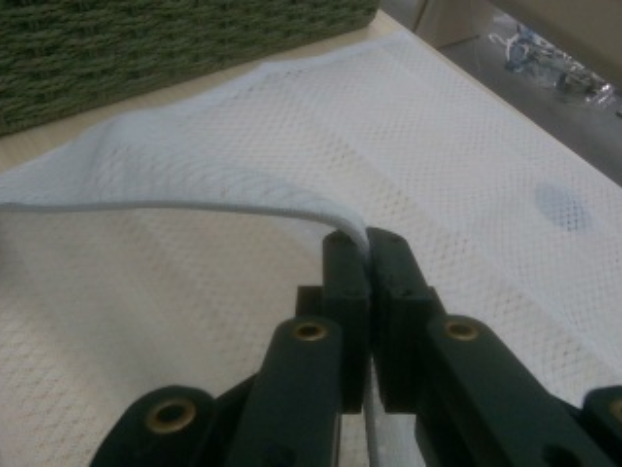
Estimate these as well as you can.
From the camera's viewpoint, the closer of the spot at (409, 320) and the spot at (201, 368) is the spot at (409, 320).
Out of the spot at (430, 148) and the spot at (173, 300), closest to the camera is the spot at (173, 300).
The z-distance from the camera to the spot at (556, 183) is 334 millimeters.
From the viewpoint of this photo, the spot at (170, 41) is 282 millimeters away.
